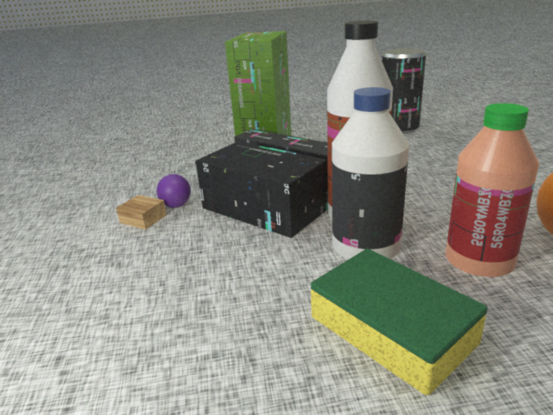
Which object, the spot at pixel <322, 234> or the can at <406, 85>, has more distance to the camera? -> can at <406, 85>
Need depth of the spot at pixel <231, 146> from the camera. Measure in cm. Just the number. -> 53.1
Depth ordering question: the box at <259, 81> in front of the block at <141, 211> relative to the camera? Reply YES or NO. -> NO
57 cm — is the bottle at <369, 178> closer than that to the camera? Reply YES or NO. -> YES
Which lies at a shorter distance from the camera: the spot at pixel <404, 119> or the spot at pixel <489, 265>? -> spot at pixel <489, 265>
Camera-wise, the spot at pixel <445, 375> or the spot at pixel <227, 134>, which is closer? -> spot at pixel <445, 375>
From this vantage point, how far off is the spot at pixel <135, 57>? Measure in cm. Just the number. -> 162.2
